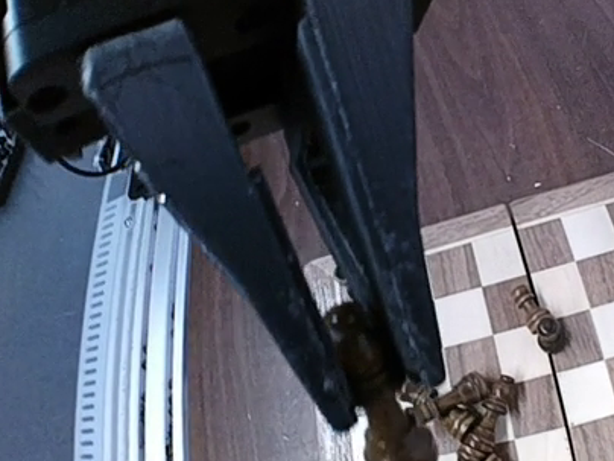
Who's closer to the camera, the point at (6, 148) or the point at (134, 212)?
point at (134, 212)
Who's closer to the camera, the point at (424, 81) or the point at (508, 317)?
point at (508, 317)
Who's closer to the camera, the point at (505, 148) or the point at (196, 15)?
point at (196, 15)
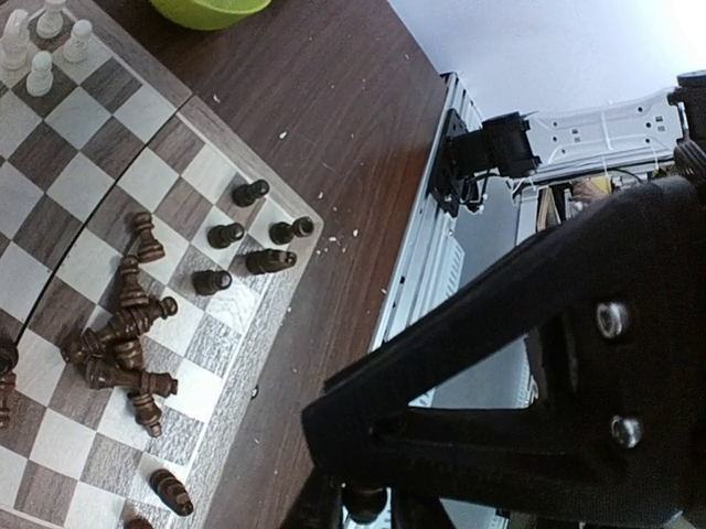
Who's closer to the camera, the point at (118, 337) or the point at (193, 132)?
point at (118, 337)
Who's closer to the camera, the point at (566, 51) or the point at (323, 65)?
point at (323, 65)
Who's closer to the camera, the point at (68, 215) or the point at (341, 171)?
point at (68, 215)
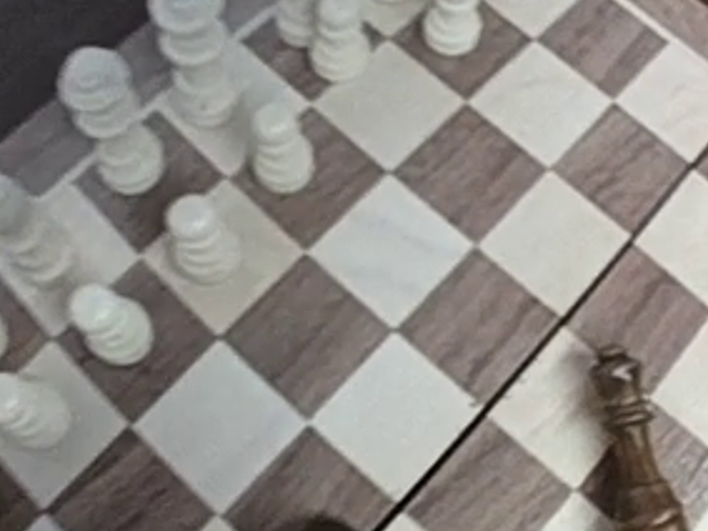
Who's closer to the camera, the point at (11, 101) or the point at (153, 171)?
point at (153, 171)
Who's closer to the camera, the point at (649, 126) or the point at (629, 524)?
point at (629, 524)
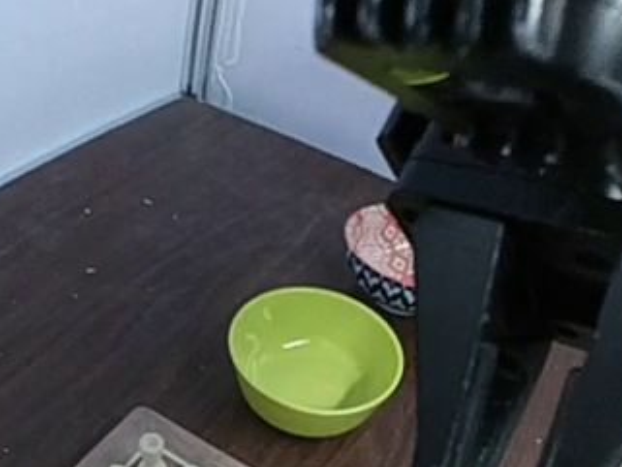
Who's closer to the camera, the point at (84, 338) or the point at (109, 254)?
point at (84, 338)
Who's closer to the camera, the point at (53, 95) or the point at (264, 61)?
point at (53, 95)
